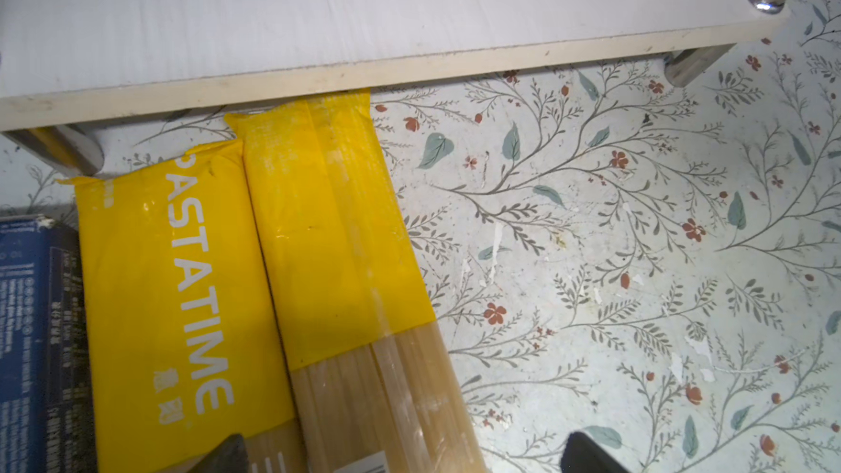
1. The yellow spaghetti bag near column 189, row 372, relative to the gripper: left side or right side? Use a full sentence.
With respect to the fingers, the yellow spaghetti bag near column 189, row 372 is located on the left.
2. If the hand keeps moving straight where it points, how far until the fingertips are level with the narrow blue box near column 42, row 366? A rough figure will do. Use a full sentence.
Counting only the direction the gripper points, the narrow blue box near column 42, row 366 is ahead of the jaw tips by 4 centimetres.
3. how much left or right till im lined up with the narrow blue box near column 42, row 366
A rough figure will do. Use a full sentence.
Compared with the fingertips, the narrow blue box near column 42, row 366 sits off to the side by 15 centimetres left.
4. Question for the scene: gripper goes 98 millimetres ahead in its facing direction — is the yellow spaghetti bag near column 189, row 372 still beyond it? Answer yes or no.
No.
